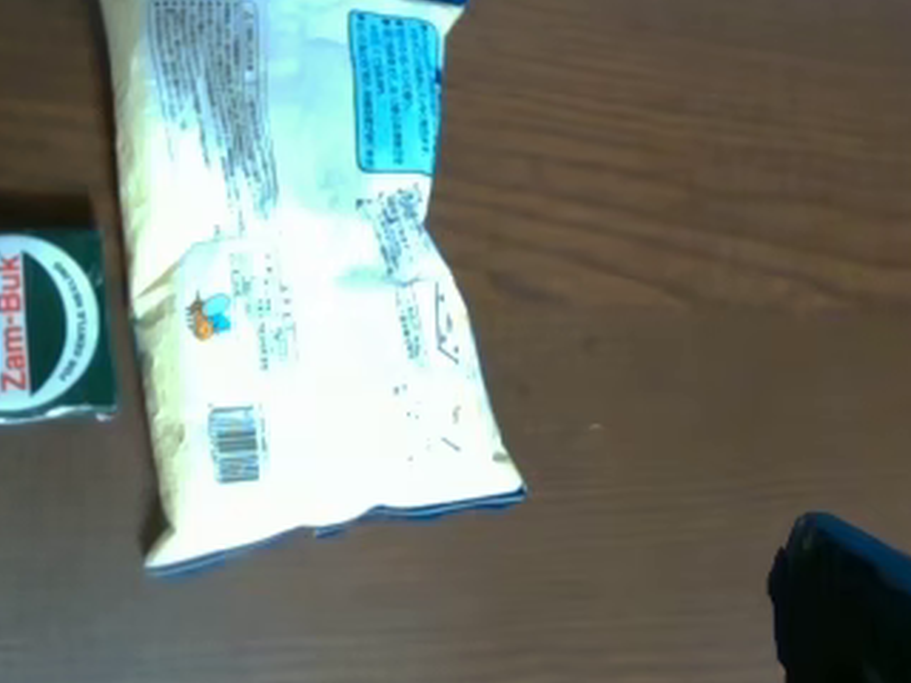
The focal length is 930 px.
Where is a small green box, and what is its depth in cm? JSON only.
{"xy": [9, 286], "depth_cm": 29.5}
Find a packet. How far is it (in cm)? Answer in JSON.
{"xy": [325, 428], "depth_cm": 30.2}
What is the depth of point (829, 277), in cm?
44.9
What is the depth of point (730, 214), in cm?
43.4
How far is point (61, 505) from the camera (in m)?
0.313
